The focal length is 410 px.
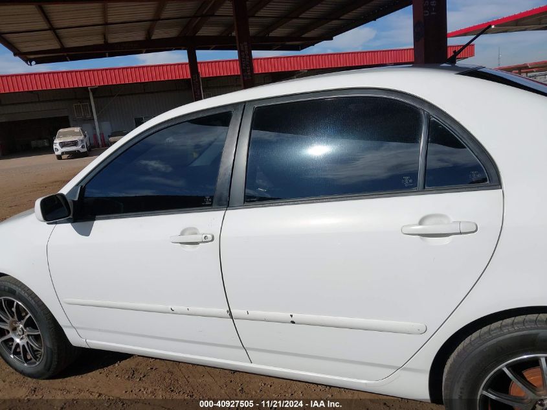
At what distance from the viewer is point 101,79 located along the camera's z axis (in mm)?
27484

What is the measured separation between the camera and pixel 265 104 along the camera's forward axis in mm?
2020

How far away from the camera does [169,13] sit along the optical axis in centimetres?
1105

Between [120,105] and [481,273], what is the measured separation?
32.8 metres

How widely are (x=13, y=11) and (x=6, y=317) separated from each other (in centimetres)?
887

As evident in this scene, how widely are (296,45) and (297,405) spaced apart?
16850 millimetres

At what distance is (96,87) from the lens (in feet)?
92.6

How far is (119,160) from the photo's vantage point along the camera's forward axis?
7.61ft

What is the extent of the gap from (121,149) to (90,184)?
0.29 m

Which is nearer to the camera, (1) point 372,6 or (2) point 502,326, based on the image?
(2) point 502,326

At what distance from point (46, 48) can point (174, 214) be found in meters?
13.9

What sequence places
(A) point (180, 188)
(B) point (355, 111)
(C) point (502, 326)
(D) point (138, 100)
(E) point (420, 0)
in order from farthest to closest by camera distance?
(D) point (138, 100), (E) point (420, 0), (A) point (180, 188), (B) point (355, 111), (C) point (502, 326)

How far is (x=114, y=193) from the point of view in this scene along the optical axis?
2316 millimetres

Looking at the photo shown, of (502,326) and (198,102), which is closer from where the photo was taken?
(502,326)

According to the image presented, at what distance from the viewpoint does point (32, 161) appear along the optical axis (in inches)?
967

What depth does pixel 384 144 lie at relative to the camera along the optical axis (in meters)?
1.76

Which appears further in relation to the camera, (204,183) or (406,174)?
(204,183)

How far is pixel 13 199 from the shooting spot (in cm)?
1027

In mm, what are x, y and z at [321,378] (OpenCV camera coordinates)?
(225, 814, 1918)

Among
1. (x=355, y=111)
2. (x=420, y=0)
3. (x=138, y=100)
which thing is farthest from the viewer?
(x=138, y=100)

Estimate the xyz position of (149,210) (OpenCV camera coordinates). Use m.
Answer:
(-0.66, 0.03, 2.18)

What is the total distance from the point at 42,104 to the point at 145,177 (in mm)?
33343

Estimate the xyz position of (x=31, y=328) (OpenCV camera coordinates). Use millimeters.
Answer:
(-1580, 807, 2668)
